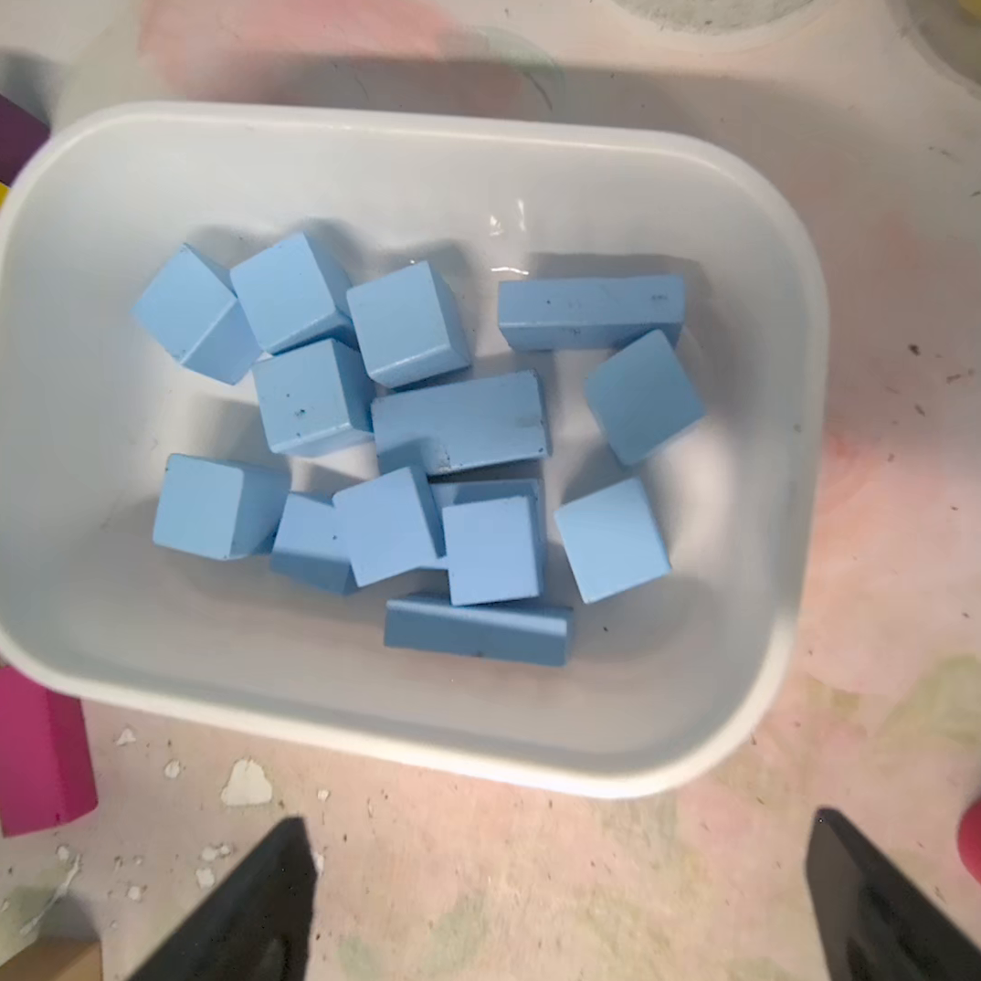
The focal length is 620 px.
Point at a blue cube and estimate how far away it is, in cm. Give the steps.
Location: (186, 309)
Opposite edges: (170, 353), (232, 291)
Size in pixels = sqrt((232 - 170)^2 + (353 - 291)^2) = 88 px
Real size: about 3.0 cm
Distance from the camera = focal length * real size / size in pixels = 620 * 3.0 / 88 = 21.1 cm
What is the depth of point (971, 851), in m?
0.202
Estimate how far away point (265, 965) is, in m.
0.079
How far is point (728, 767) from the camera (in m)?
0.221
